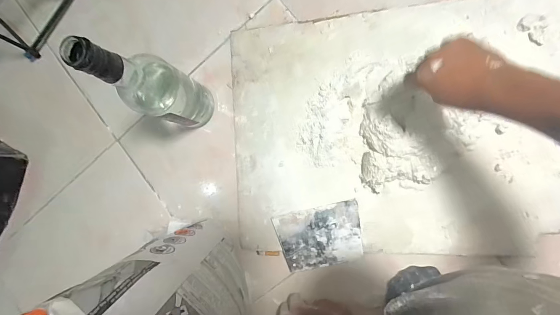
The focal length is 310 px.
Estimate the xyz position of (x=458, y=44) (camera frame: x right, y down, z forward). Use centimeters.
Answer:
(19.7, -12.5, 35.7)

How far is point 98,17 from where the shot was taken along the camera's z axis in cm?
59.2

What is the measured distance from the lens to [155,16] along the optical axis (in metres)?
0.59

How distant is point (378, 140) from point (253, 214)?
24.2 centimetres

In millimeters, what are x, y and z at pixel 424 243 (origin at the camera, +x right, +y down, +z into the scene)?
(229, 137, 496)

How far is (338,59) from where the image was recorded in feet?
1.70

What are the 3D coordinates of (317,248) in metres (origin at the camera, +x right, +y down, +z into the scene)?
(0.062, 0.154, 0.519)

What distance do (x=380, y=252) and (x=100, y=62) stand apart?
0.47 metres

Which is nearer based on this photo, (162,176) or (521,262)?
(521,262)

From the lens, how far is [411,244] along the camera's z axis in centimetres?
50.0

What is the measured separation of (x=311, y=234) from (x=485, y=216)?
26.7 centimetres

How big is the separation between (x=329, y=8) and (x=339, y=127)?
205 millimetres

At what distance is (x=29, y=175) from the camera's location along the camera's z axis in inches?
23.91

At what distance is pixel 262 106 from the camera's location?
54.1 cm

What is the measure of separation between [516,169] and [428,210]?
0.14 m

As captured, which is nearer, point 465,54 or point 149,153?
point 465,54

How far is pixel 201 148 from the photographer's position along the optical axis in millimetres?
563

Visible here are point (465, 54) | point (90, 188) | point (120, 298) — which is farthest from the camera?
point (90, 188)

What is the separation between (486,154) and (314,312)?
35.7 centimetres

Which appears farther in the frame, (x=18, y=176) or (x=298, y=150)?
(x=18, y=176)

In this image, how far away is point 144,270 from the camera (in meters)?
0.34

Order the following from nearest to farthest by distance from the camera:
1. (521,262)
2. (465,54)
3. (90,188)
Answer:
1. (465,54)
2. (521,262)
3. (90,188)

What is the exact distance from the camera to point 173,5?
587 mm
